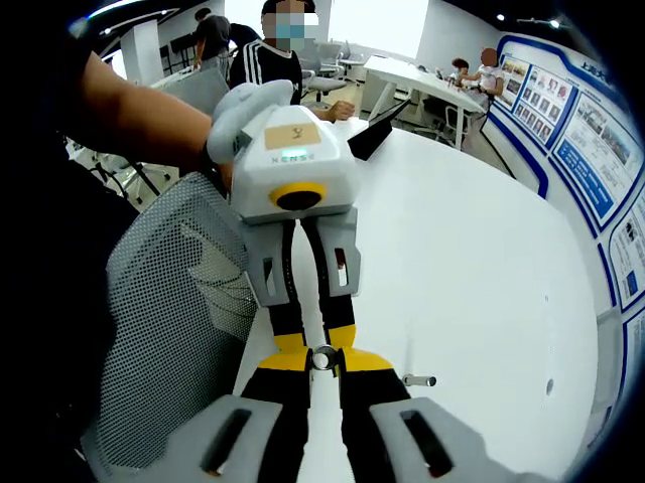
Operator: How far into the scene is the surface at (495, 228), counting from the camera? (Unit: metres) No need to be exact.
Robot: around 0.37 m
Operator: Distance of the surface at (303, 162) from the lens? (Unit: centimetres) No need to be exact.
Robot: around 8 cm
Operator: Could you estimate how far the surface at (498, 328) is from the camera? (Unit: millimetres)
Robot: around 251 mm
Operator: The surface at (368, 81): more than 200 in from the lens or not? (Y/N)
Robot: N
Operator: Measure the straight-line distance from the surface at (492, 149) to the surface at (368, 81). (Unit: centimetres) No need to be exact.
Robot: around 218 cm
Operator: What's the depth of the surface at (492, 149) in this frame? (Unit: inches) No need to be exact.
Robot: around 91 in
